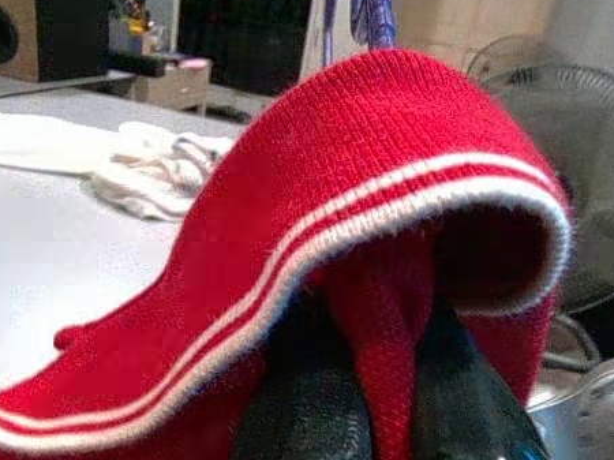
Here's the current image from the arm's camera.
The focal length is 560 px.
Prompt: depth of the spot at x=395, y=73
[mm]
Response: Roughly 72 mm

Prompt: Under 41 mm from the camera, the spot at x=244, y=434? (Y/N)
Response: N

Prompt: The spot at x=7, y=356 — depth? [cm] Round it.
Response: Roughly 38 cm

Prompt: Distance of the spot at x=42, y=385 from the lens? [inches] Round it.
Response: Roughly 4 in

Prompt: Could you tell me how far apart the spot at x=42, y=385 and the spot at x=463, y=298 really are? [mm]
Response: Roughly 71 mm

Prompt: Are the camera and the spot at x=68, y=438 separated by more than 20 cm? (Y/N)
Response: N

